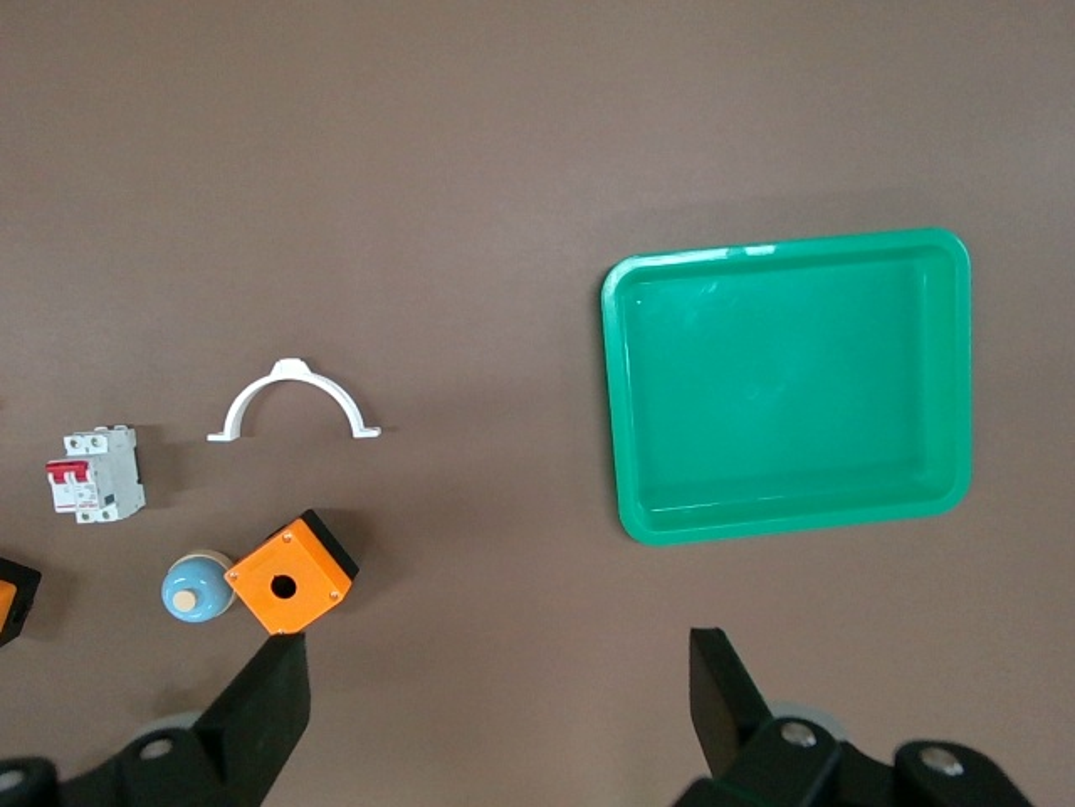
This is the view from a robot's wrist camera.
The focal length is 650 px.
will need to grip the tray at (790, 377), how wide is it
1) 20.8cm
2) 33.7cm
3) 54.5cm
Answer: 2
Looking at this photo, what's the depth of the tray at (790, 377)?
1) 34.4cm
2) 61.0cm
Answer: 2
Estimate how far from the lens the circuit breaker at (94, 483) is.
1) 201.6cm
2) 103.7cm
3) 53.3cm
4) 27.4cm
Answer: 3
